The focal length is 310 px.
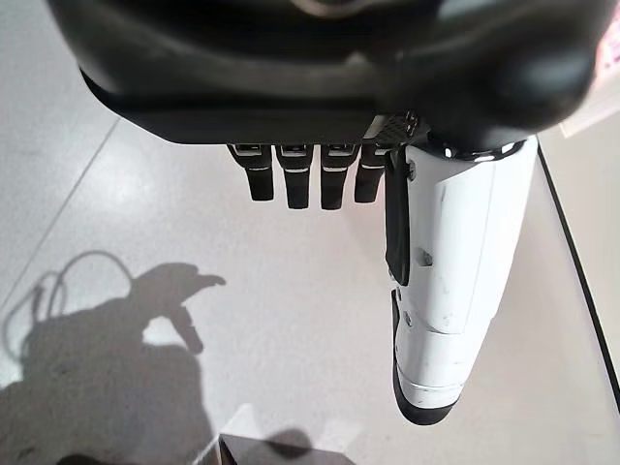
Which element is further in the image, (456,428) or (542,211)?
(542,211)

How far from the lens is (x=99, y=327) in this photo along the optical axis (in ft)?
1.637

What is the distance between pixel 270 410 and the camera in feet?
1.928

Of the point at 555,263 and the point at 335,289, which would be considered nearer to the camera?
the point at 335,289

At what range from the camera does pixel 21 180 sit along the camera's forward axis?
508 mm

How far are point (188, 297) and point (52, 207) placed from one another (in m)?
0.262

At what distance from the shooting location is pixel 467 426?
807 millimetres

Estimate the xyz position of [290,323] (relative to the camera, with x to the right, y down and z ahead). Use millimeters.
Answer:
(-59, 198, 666)

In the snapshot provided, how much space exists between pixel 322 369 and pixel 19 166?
0.653 meters

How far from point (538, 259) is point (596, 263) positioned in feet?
1.132

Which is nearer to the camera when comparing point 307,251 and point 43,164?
point 43,164

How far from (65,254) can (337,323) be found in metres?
0.528

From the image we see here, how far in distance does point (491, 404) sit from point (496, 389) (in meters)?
0.046

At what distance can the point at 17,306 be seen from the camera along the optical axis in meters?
0.459

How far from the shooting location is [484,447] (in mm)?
814

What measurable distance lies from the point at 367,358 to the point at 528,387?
61.6 cm

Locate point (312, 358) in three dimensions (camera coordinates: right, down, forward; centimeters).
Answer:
(-1.2, 27.2, 66.4)

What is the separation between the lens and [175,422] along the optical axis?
1.665 feet

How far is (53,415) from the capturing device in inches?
17.37

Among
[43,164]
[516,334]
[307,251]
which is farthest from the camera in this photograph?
[516,334]

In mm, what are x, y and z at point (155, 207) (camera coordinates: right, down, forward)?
(-310, -41, 603)

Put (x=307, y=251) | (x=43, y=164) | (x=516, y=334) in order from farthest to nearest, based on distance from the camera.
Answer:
(x=516, y=334)
(x=307, y=251)
(x=43, y=164)

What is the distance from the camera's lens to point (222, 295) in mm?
613
